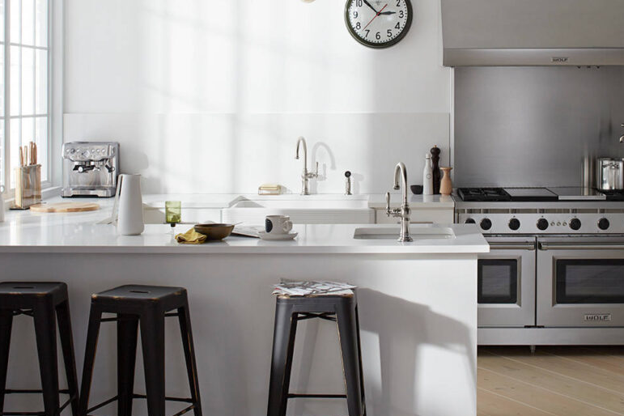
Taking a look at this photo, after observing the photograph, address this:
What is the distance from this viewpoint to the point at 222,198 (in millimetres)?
5727

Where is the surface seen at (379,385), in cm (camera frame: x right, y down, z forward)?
(27, 73, 380)

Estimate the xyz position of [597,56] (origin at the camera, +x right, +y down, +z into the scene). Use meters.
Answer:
(1.68, -0.89, 5.48)

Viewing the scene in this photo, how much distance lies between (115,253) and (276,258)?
66 cm

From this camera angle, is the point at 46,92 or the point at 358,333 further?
the point at 46,92

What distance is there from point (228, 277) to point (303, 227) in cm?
61

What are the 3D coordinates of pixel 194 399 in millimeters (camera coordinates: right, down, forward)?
(-461, 751, 3610)

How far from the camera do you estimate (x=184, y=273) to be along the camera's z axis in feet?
12.4

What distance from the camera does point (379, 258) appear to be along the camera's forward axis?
12.4 ft

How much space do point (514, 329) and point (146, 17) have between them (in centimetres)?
304

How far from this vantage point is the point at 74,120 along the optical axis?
5998 mm

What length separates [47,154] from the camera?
19.6 feet

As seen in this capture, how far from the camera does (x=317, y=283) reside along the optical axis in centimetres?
363

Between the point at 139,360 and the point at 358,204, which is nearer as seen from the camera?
the point at 139,360

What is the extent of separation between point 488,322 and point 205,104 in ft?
7.46

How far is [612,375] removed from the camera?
5053 mm

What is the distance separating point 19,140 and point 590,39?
3445 mm

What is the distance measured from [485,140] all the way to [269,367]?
281cm

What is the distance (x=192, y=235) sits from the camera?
379 centimetres

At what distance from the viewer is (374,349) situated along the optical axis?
12.4 ft

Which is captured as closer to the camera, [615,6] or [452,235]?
[452,235]
